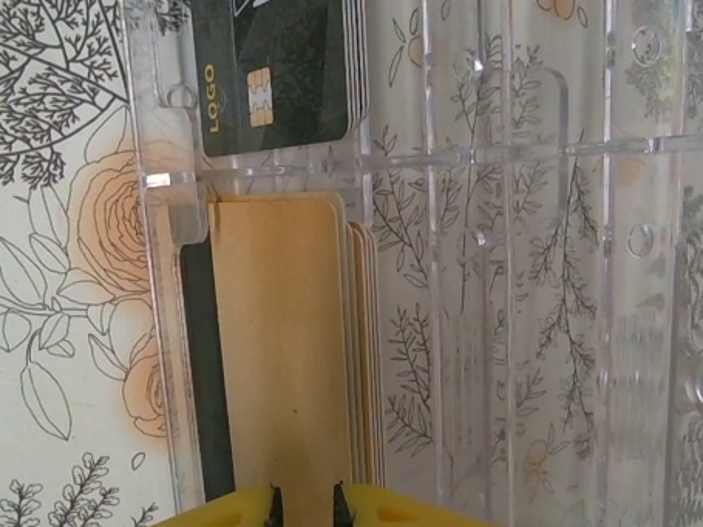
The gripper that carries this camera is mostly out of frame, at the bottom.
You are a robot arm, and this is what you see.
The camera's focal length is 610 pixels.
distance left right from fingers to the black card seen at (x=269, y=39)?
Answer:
Around 7 mm to the left.
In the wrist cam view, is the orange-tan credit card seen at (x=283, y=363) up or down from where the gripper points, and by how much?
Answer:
Shift 6 mm up to line up.
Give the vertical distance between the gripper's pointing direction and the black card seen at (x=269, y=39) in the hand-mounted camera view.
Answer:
Nudge it 66 mm up.
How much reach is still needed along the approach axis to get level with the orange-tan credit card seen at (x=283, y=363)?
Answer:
34 mm.
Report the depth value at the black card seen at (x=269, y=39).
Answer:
116 mm or so.
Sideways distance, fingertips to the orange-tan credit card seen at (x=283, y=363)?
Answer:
I'd say 5 mm to the left.
